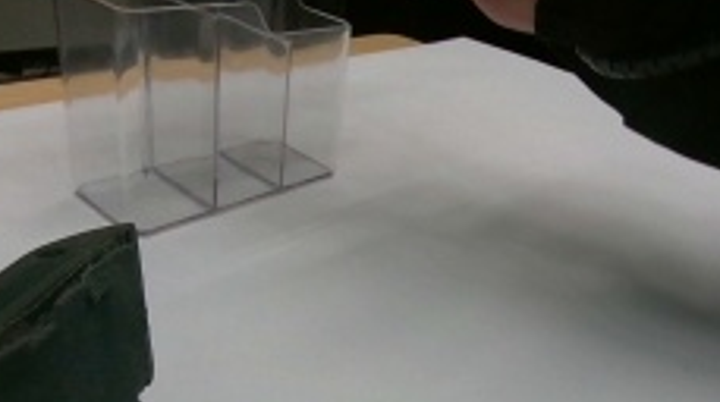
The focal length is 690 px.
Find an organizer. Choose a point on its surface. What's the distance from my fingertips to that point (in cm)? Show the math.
Where the fingertips would meet: at (476, 275), depth ≈ 11.4 cm
Organizer: at (202, 61), depth ≈ 29.4 cm
Forward = object depth − fingertip depth = 29.4 − 11.4 = 18.0 cm
Right of the fingertips ≈ -10.3 cm
Down from the fingertips ≈ -8.0 cm
Straight-line distance = √(forward² + right² + down²) = √(18.0² + (-10.3)² + (-8.0)²) = 22.2 cm
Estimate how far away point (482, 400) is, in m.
0.25
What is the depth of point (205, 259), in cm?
30.3
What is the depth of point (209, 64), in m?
0.30
